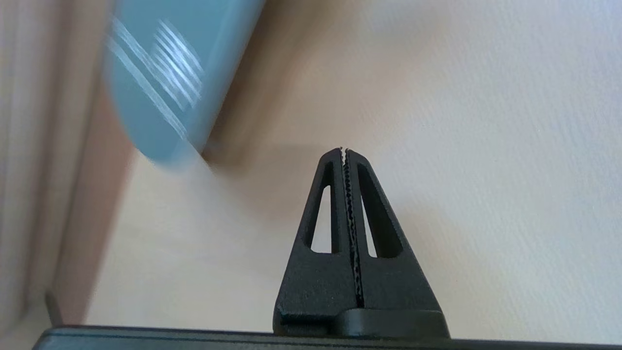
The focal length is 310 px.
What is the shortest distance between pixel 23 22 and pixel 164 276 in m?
0.387

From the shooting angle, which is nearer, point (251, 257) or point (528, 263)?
point (528, 263)

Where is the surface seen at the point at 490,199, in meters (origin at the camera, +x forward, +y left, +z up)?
(0.112, -0.064, -0.008)

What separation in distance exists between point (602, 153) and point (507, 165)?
26 millimetres

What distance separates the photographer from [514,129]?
0.349 feet

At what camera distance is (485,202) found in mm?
113

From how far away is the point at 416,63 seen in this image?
12.2 centimetres

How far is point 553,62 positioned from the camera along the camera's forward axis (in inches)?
4.02

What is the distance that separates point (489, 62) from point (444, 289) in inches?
3.47

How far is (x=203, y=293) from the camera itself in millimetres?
237

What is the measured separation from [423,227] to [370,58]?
0.075 metres

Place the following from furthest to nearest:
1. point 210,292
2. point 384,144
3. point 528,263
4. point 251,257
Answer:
point 210,292 > point 251,257 > point 384,144 > point 528,263

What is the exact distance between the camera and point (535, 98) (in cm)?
10.4

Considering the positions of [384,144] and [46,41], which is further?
[46,41]

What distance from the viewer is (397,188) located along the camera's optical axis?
5.26 inches

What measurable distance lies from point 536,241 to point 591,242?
14mm

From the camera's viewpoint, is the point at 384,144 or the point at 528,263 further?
the point at 384,144

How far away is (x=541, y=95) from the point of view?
104 millimetres

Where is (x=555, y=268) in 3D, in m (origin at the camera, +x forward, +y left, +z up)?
(0.104, -0.081, -0.031)

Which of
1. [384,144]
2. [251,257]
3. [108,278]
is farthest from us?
[108,278]

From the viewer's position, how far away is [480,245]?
0.382 feet

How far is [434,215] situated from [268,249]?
3.98 inches

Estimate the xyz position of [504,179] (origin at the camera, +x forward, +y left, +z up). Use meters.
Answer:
(0.109, -0.067, -0.001)
